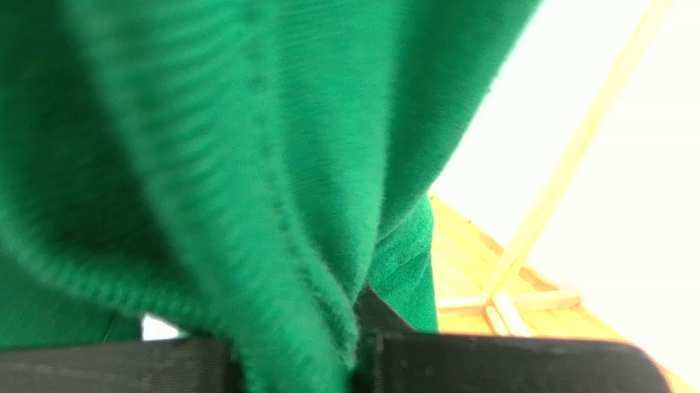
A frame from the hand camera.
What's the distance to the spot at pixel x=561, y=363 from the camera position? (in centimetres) approximately 3.4 centimetres
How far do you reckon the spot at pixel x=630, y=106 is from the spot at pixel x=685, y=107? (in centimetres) approximately 5.1 centimetres
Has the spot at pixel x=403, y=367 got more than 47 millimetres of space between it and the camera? no
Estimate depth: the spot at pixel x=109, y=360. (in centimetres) approximately 3.2 centimetres
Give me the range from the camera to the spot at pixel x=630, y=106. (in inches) approximately 21.3 inches
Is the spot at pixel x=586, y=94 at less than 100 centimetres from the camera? yes
